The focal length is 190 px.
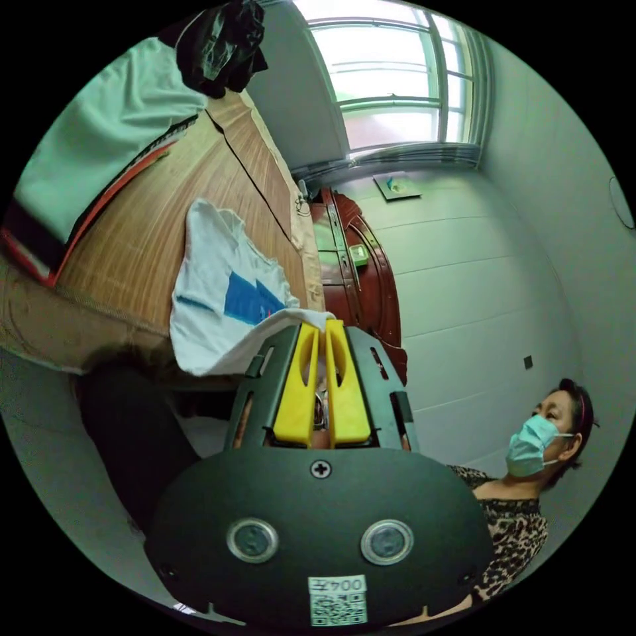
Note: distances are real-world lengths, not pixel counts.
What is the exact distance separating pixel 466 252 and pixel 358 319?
63.96 inches

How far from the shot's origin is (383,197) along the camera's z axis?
7.445 ft

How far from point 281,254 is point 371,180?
8.342 ft

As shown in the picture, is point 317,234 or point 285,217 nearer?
point 285,217

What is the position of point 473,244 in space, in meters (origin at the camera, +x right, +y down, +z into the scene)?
(1.872, -0.972, 1.720)

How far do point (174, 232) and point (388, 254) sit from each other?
2.085 meters

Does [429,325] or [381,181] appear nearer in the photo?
[429,325]

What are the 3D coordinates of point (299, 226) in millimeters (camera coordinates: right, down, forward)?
(-216, -923, 1639)

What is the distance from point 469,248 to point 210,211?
2.540 meters

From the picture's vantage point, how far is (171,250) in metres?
0.325

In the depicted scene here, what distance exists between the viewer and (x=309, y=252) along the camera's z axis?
5.482 feet

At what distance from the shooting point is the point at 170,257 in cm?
32.3

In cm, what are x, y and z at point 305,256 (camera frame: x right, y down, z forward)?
(-14.3, -60.0, 160.9)

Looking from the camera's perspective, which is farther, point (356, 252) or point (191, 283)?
point (356, 252)

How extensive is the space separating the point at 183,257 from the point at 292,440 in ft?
1.600

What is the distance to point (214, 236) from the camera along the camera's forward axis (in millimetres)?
473

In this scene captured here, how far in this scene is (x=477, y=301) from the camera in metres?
1.562

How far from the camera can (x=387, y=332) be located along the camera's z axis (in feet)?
5.478

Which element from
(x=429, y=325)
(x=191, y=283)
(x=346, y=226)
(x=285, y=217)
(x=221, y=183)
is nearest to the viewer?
(x=191, y=283)

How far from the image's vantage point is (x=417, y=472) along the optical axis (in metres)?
0.042

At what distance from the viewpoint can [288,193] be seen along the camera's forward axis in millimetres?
1519

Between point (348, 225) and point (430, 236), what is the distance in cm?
104.4

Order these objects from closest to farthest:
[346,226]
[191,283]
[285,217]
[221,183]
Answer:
[191,283], [221,183], [285,217], [346,226]
